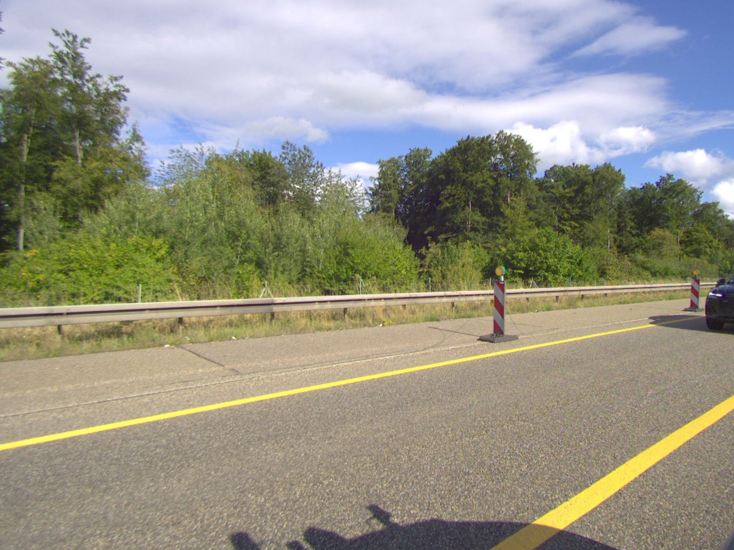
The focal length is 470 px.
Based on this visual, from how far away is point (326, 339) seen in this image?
9454 millimetres

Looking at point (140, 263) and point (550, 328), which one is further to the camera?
point (140, 263)

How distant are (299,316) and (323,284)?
1138 centimetres

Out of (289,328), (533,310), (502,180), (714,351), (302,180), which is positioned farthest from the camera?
(502,180)

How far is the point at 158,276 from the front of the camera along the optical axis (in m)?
17.3

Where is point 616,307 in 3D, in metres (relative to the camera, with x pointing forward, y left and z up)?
(16.78, -9.13, -1.15)

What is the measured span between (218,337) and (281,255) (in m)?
16.6

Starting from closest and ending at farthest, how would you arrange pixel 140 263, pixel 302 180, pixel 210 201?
pixel 140 263 < pixel 210 201 < pixel 302 180

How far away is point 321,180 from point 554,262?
33.3 m

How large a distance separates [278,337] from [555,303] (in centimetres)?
1130

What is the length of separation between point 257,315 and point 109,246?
35.9 feet

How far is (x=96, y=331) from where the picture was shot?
922 cm

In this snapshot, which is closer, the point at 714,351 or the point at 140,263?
the point at 714,351

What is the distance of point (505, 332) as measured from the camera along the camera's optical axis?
10373 mm

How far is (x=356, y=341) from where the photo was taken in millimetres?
9090

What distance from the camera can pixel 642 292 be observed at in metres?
22.9

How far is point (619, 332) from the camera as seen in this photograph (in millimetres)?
10500

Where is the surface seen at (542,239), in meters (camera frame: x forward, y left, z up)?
(30.41, -11.53, 2.26)

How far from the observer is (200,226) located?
27417 mm

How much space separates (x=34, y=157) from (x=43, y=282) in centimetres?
4446

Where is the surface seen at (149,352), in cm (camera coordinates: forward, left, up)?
(811, 361, -123)

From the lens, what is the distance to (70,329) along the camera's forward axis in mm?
9144

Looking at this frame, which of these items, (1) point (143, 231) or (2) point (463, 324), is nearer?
(2) point (463, 324)
